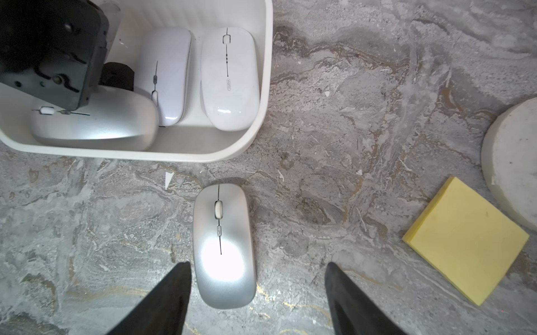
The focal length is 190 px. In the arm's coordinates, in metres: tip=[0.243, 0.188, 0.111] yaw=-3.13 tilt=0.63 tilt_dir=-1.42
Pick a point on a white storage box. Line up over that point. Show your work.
White storage box: pixel (263, 86)
Going straight down, the gripper lands at: (269, 234)
Error right in the image ~ -0.001 m
Error up in the image ~ 0.113 m
Image right, in the arm's axes = (cos(yaw), sin(yaw)) = (cos(-3.13), sin(-3.13)) = (-1.000, -0.012)
Image up, in the arm's axes = (-sin(yaw), cos(yaw)) = (0.012, -1.000)
Move = error right * image right + error up * image up = -0.001 * (-1.000, -0.012) + 0.113 * (0.012, -1.000) = (0.002, -0.113) m
New position = tip + move = (0.243, 0.188) + (0.002, -0.113) = (0.245, 0.075) m
Length of the move = sqrt(0.002**2 + (-0.113)**2) = 0.113 m
Lined up before the move (within 0.02 m)? 0.113 >= 0.02, so no
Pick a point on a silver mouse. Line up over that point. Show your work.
Silver mouse: pixel (96, 124)
Going straight down, the gripper lands at: (269, 234)
Error right in the image ~ -0.150 m
Error up in the image ~ 0.094 m
Image right, in the arm's axes = (cos(yaw), sin(yaw)) = (cos(-3.13), sin(-3.13)) = (-1.000, -0.012)
Image up, in the arm's axes = (-sin(yaw), cos(yaw)) = (0.012, -1.000)
Move = error right * image right + error up * image up = -0.150 * (-1.000, -0.012) + 0.094 * (0.012, -1.000) = (0.151, -0.092) m
New position = tip + move = (0.243, 0.188) + (0.151, -0.092) = (0.394, 0.096) m
Length of the move = sqrt(0.151**2 + (-0.092)**2) = 0.177 m
Lined up before the move (within 0.02 m)? 0.177 >= 0.02, so no
